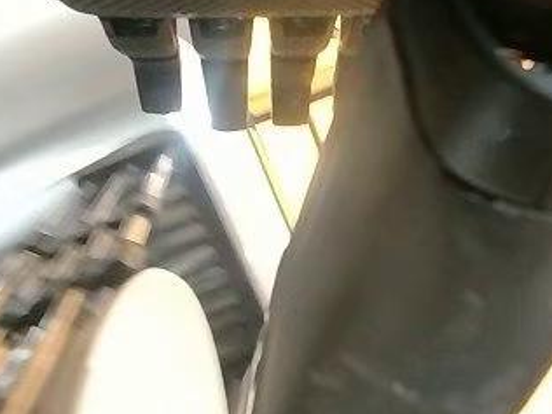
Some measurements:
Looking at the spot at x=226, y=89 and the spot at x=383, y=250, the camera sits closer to the spot at x=383, y=250.
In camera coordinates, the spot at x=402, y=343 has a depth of 63 millimeters.
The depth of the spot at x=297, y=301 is 72 millimeters.
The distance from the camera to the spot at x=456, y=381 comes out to 64 millimeters.
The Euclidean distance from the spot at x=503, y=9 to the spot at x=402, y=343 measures 39 millimeters.
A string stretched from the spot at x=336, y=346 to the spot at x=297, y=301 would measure 8 millimeters.
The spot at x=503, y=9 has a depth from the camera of 52 millimeters.
